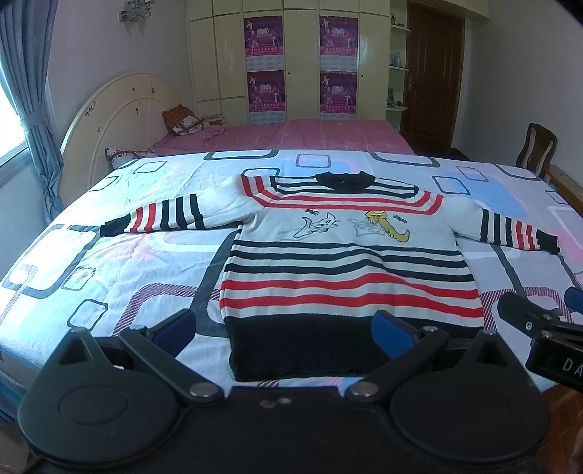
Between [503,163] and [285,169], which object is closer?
[285,169]

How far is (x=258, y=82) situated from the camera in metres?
2.42

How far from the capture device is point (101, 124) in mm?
1164

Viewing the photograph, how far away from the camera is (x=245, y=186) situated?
2.077 feet

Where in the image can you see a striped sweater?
[346,262]

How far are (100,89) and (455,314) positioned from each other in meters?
1.81

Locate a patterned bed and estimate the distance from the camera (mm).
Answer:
(109, 262), 450 mm

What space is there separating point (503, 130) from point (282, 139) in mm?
2464

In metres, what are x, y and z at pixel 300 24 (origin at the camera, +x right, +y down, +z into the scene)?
(0.144, -2.199, 2.004)

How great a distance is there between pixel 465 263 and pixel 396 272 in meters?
0.15

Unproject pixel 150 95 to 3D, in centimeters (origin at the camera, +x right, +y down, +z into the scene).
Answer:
(-102.1, -114.7, 162.5)

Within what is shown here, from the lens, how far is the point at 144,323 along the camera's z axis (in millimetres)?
349

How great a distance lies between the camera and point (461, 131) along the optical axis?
2.92 metres

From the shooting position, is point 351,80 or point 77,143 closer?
point 77,143

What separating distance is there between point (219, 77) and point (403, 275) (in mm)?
2821

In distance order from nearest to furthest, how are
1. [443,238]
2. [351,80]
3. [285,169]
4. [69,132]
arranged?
[443,238], [285,169], [69,132], [351,80]

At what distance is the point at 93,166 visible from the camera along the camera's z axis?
3.828 feet

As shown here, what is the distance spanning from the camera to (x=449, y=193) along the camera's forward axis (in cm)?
64.4

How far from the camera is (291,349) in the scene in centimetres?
32.2
